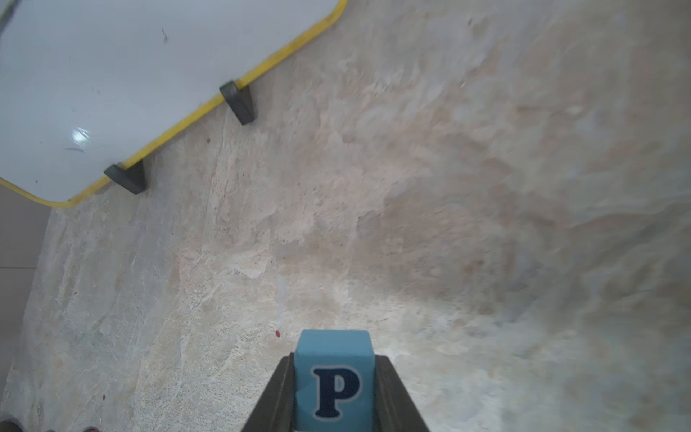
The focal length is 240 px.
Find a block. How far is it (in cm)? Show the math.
Pixel: (334, 354)
Endpoints: (296, 380), (374, 380)
Size in the image = 374 − 296 = 78 px
Actual size ≈ 2.5 cm
Distance from the camera = focal length × actual size / size in the image = 240 × 2.5 / 78 = 7.7 cm
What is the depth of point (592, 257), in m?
0.14
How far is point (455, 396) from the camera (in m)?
0.15
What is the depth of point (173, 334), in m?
0.22
